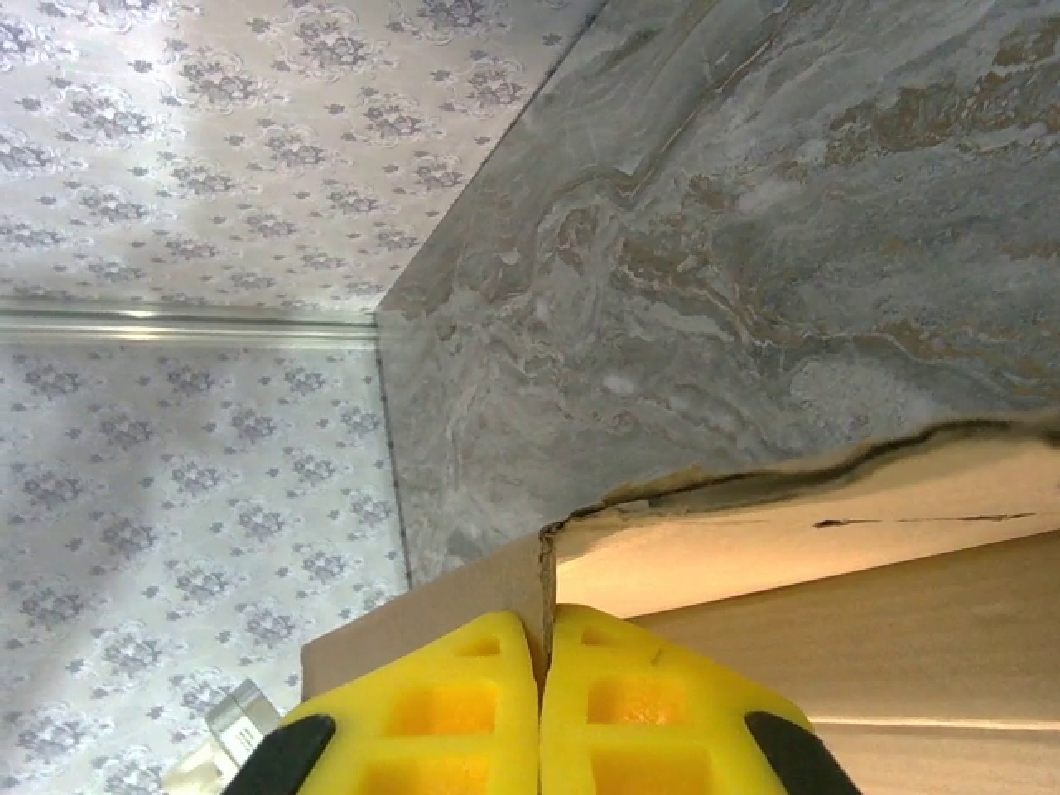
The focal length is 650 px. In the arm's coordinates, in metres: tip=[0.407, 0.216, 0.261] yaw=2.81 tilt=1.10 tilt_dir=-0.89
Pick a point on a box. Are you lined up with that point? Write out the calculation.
Box: at (878, 580)
Spot straight below the gripper: (1046, 534)
Offset right in the picture ≈ -0.043 m
Offset up in the picture ≈ -0.019 m
Picture right, in the arm's axes = (cos(yaw), sin(yaw)) = (cos(2.81), sin(2.81)) = (-0.946, 0.326)
Picture up, in the arm's axes = (-sin(yaw), cos(yaw)) = (-0.326, -0.946)
Move = offset right × picture right + offset up × picture up = -0.043 × (-0.946, 0.326) + (-0.019) × (-0.326, -0.946) = (0.047, 0.004) m
Target = tip + move = (0.407, 0.216) + (0.047, 0.004) = (0.454, 0.220) m
Length of the move = √(0.047² + 0.004²) = 0.047 m
Lined up (within 0.02 m)? 0.047 ≥ 0.02, so no
